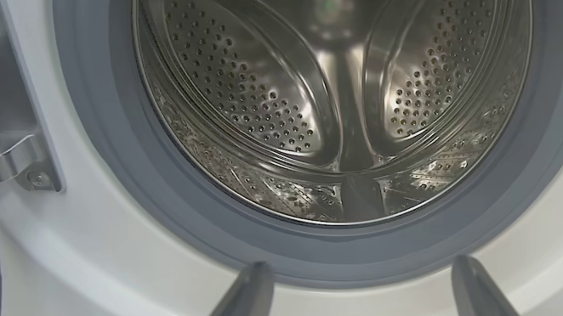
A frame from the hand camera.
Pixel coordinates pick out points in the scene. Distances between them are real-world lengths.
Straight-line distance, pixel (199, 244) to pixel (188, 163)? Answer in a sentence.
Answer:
I'd say 74 millimeters.
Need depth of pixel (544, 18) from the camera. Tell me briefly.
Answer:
Looks like 255 millimeters.
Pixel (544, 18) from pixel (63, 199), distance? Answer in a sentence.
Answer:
I get 344 millimeters.
